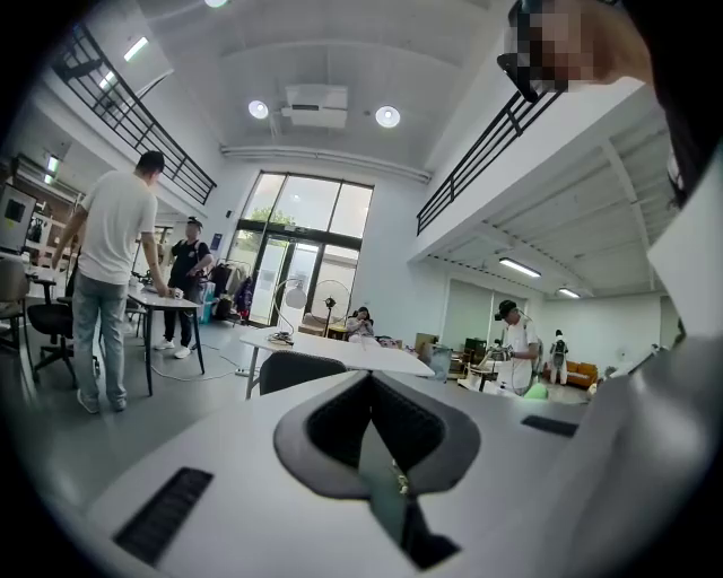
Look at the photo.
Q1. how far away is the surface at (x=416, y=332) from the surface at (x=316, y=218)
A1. around 13 feet

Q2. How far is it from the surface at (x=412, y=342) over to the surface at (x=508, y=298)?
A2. around 12 feet

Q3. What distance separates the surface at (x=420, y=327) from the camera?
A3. around 13 feet

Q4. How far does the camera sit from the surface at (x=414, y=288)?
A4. around 13 feet

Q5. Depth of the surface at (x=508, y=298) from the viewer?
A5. around 15 feet

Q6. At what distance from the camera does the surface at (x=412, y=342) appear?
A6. around 13 feet

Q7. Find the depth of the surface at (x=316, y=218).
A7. around 14 feet

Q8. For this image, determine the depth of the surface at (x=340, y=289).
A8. around 14 feet

